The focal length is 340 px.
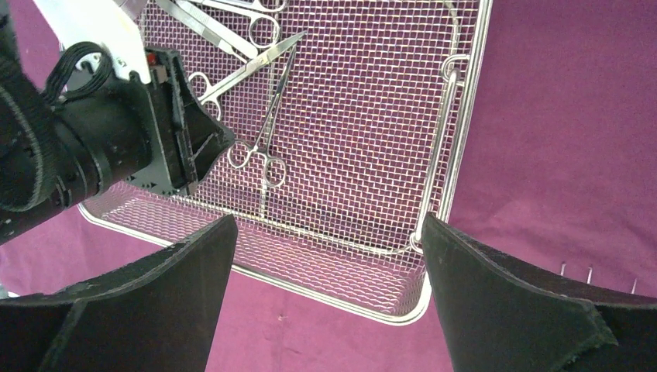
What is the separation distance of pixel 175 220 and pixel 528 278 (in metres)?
0.343

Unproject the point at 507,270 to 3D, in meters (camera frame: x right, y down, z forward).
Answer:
(0.046, 0.022, 0.086)

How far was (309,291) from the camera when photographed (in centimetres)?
25.8

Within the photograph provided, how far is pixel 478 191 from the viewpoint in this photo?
0.259 m

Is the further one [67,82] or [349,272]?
[349,272]

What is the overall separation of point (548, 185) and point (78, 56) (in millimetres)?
314

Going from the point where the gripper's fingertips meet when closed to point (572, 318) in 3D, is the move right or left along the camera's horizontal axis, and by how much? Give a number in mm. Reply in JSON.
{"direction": "right", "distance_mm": 43}

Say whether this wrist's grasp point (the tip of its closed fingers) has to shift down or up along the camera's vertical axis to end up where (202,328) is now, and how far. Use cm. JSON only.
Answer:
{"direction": "down", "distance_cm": 3.0}

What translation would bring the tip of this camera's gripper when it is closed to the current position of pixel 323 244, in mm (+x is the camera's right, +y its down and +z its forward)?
(-6, 38, 168)

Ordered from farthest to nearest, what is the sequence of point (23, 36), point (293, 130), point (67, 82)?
point (23, 36), point (293, 130), point (67, 82)

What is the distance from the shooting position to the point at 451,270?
114 millimetres

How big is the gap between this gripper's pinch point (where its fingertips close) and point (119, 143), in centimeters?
13.4

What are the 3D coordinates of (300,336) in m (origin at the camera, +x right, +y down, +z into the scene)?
(-0.032, 0.159, 0.352)

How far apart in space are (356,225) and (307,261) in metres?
0.054

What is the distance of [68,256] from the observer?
0.472 metres

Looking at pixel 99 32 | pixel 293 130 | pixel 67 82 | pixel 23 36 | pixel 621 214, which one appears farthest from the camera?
pixel 23 36

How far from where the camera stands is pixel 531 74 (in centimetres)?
23.1

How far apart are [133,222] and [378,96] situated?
0.879 feet

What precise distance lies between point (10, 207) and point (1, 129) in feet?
0.122

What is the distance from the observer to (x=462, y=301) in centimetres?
10.4

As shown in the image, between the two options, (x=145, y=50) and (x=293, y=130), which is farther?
(x=293, y=130)

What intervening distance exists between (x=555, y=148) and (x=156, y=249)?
42.1 centimetres

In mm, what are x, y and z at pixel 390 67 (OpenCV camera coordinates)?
(47, -94, 264)

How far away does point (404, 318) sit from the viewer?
0.232 m

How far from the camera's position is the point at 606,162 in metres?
0.225

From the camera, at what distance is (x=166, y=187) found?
228 millimetres

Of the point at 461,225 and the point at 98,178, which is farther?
the point at 461,225
